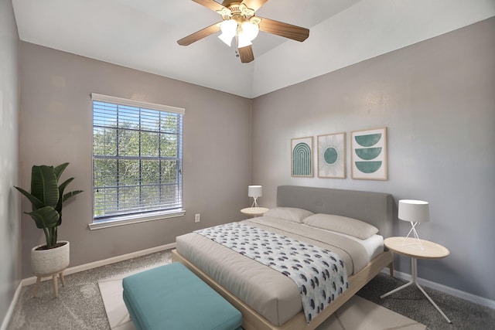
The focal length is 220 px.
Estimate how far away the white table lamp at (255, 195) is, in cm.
391.4
